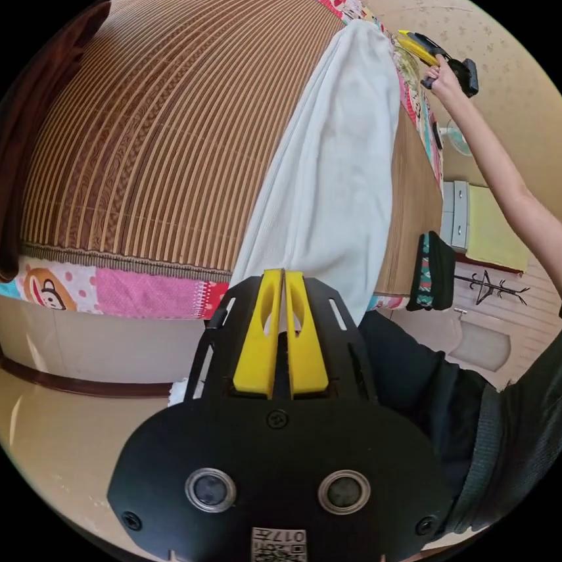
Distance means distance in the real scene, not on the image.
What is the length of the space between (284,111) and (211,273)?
286 millimetres

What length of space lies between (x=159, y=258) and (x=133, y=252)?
34 millimetres

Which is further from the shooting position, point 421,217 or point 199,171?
point 421,217

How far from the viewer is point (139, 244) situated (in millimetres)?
184

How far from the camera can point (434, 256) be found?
0.637m

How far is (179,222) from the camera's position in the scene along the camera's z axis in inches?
8.05

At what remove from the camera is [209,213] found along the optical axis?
0.221 meters

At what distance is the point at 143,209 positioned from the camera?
175 millimetres

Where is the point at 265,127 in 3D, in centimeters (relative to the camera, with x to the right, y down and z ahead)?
(-2.5, -23.2, 22.1)

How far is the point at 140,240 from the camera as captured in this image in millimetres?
184

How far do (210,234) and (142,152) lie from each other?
14.3cm

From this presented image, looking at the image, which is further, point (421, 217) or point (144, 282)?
point (421, 217)

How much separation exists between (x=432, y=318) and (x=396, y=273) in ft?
7.095

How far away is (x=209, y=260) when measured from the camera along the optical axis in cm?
24.1

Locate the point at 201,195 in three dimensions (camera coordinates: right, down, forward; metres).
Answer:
(-0.103, -0.109, 0.210)

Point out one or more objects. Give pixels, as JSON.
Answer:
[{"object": "white pants", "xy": [336, 177]}, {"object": "woven mat", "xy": [165, 124]}]

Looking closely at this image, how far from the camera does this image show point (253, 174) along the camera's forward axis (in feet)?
0.774

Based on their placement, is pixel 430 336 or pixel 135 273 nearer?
pixel 135 273
